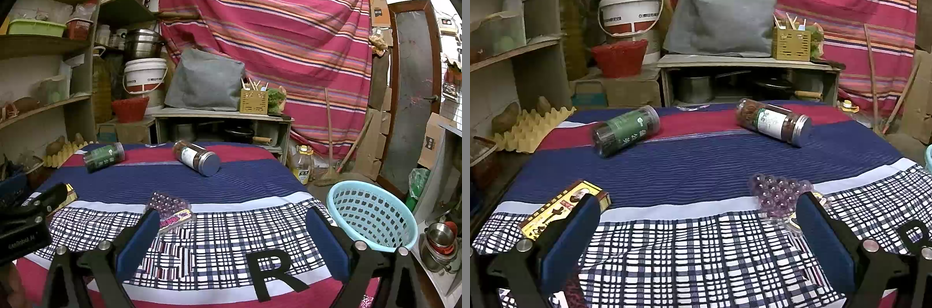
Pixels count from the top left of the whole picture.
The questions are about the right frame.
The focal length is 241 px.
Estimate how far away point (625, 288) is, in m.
0.180
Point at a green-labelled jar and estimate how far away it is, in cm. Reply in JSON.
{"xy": [625, 130], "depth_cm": 40.7}
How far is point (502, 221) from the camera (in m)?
0.226
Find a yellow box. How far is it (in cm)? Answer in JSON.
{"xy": [561, 207], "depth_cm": 25.1}
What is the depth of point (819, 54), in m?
1.003
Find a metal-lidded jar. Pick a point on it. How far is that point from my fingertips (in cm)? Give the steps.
Where the fingertips would meet: at (696, 191), depth ≈ 13.1 cm
Metal-lidded jar: at (774, 122), depth ≈ 40.9 cm
Ahead = object depth − fingertip depth = 40.9 − 13.1 = 27.8 cm
Right of the fingertips ≈ 13.8 cm
Down from the fingertips ≈ -4.7 cm
Total distance = √(ahead² + right² + down²) = √(27.8² + 13.8² + (-4.7)²) = 31.4 cm
